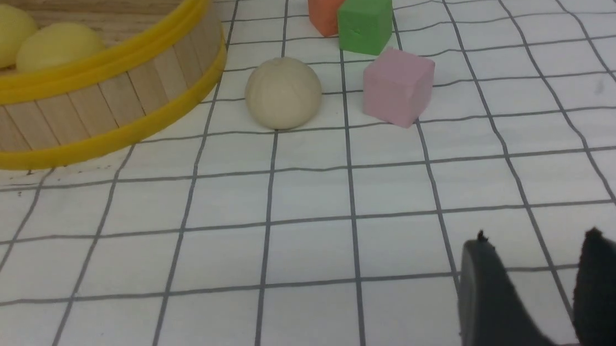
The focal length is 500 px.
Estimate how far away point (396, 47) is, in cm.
39.9
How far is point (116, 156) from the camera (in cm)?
32.5
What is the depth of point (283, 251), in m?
0.26
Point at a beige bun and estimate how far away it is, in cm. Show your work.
Position in the image: (283, 93)
Endpoints: (245, 93), (322, 93)
Span in the image = 322 − 245 = 77 px
Actual span ≈ 5.1 cm
Distance = focal length × actual span ÷ span in the image = 500 × 5.1 ÷ 77 = 33.1 cm
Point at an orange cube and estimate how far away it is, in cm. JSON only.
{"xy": [329, 3], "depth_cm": 39.5}
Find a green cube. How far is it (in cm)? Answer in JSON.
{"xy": [365, 22], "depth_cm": 37.3}
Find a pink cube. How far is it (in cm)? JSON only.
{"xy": [398, 87], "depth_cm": 30.5}
